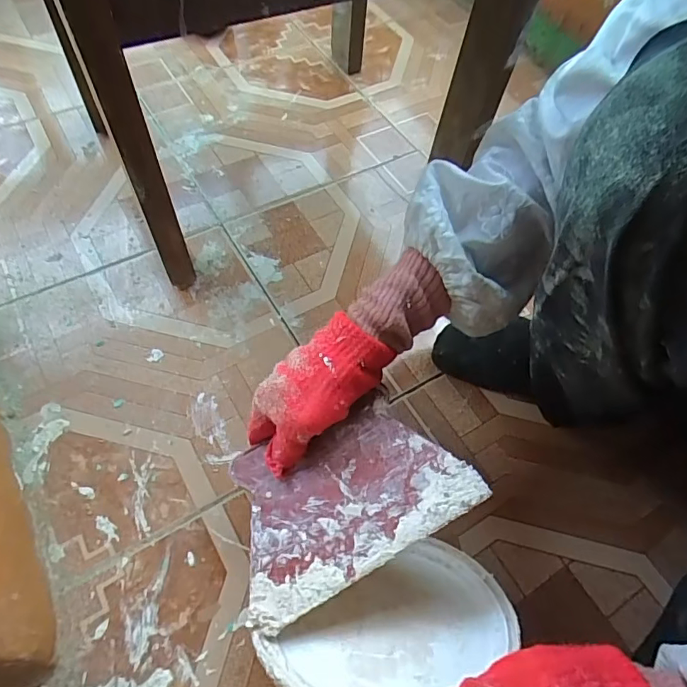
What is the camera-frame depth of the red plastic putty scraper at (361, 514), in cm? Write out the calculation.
Opposite edges: (245, 624), (479, 473)
Real size across the line of sight ≈ 20.0 cm
Apparent size = √((479 − 245)² + (624 − 473)²) = 278 px
Focal length ≈ 500 px
Distance = focal length × real size / apparent size = 500 × 20.0 / 278 = 36.0 cm
